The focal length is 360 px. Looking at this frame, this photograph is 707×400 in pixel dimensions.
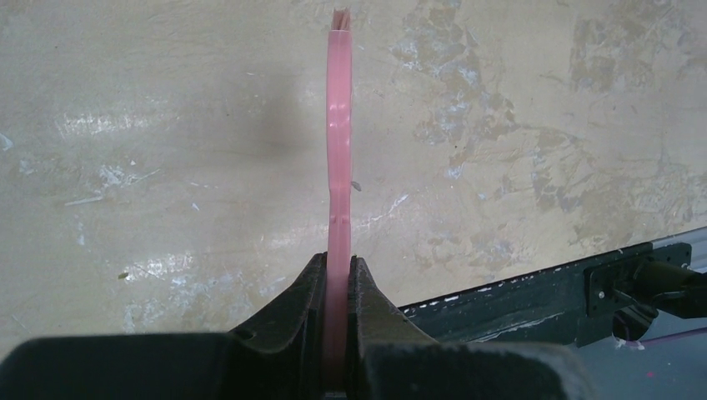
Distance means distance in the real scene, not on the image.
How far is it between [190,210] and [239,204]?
0.04 meters

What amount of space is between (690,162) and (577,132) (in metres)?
0.23

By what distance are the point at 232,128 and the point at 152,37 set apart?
0.09 metres

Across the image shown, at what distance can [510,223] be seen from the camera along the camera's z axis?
1.394 feet

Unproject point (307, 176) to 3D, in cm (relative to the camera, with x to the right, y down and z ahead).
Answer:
(-4.9, -2.5, 33.8)

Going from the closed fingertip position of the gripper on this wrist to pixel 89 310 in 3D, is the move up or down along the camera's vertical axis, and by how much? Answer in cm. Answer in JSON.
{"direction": "down", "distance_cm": 6.6}

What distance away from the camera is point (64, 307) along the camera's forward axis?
0.956ft

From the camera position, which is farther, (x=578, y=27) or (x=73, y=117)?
(x=578, y=27)

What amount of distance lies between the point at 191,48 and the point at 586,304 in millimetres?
552

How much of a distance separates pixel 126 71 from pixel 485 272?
0.41m

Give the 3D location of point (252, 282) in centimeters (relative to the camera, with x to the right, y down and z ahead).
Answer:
(-10.1, 7.5, 33.8)

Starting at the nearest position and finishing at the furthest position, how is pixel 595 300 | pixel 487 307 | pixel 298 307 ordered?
1. pixel 298 307
2. pixel 487 307
3. pixel 595 300

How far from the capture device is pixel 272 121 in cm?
31.9

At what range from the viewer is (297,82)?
320mm

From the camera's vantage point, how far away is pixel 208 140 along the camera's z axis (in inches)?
12.02

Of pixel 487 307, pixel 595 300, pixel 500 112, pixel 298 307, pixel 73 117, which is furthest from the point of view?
pixel 595 300

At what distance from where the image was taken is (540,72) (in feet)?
1.32

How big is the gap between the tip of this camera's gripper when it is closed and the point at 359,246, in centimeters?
22.0

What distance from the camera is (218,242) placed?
322 millimetres

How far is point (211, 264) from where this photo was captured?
1.061 ft

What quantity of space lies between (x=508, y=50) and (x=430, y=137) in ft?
0.43

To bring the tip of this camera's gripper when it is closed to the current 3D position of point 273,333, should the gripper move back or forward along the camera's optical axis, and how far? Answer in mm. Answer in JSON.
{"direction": "back", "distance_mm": 75}

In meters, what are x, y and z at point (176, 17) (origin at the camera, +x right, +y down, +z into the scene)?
(-0.145, -0.147, 0.282)

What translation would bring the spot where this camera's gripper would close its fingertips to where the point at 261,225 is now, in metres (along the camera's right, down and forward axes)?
(-0.082, -0.004, 0.184)

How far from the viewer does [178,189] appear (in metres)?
0.30

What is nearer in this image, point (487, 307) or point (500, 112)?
point (500, 112)
